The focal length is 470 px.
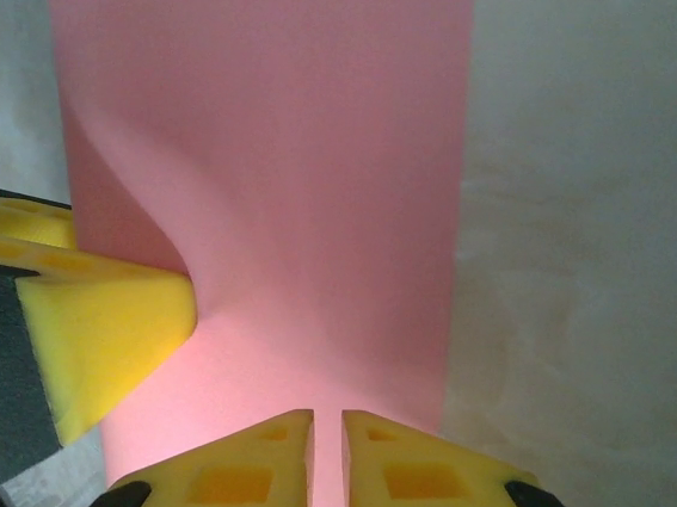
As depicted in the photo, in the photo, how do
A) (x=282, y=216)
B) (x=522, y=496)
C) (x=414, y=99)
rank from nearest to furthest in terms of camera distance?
(x=522, y=496) < (x=414, y=99) < (x=282, y=216)

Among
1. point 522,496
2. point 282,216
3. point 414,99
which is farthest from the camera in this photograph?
point 282,216

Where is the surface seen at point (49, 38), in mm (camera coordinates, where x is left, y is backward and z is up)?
(106, -169, 79)

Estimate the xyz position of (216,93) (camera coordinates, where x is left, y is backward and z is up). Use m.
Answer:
(0.028, -0.108, 0.037)

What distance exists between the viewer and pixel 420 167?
0.087m

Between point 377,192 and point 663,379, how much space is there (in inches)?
2.19

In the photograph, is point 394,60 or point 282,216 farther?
point 282,216

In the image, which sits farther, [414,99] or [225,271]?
[225,271]

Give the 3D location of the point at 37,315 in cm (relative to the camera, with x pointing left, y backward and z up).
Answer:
(5.6, -8.5, -1.2)

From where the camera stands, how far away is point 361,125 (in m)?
0.092

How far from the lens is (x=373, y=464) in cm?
6.8

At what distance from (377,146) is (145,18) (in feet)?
0.230

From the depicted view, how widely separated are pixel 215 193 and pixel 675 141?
8.9cm

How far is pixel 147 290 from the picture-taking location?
10.5 cm

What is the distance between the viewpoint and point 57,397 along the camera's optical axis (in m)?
0.090

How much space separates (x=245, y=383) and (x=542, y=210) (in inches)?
3.34

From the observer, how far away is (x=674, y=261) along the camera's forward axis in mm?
65

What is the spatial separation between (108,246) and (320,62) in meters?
0.078

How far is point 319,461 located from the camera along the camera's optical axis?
116 mm

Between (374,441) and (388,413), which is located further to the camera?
(388,413)

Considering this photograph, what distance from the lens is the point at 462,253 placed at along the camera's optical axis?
85 mm

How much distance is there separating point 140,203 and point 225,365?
0.048 metres

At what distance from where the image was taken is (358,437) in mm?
76
